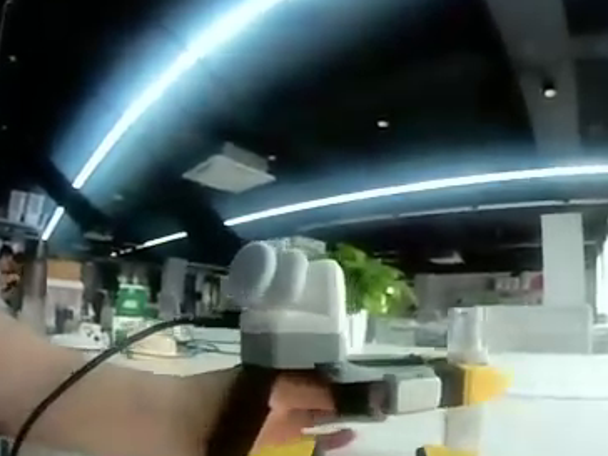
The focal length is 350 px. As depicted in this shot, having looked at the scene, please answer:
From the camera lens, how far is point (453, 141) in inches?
127.36

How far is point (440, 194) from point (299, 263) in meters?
4.460

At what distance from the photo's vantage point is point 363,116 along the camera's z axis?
3.148 meters

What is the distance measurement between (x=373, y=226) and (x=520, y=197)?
2.216 m

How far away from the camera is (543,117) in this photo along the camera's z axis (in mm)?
2524

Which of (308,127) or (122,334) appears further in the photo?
(308,127)

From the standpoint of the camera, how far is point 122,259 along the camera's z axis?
560.0cm

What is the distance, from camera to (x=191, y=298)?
5.373 metres

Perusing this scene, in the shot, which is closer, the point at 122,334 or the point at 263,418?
the point at 263,418

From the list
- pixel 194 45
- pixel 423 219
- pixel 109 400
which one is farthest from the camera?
pixel 423 219

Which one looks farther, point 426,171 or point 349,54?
point 426,171

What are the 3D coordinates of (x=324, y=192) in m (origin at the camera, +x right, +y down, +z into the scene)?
(0.259, -0.447, 4.526)

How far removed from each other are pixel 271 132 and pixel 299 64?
3.245ft

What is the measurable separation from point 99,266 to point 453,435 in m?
6.387

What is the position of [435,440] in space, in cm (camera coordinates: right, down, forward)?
(11.7, 20.0, 27.4)

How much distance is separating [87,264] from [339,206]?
4.356m

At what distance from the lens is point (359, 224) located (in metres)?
5.309

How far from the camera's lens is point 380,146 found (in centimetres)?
352.5

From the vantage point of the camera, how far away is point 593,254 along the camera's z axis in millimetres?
4044

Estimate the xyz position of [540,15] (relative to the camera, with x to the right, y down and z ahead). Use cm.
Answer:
(140.9, -149.8, 165.1)

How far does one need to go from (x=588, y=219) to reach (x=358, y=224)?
3.560 m

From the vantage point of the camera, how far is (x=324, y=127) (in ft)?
11.078

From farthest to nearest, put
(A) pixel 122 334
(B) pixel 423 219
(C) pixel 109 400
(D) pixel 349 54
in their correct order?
(B) pixel 423 219 > (D) pixel 349 54 > (A) pixel 122 334 > (C) pixel 109 400
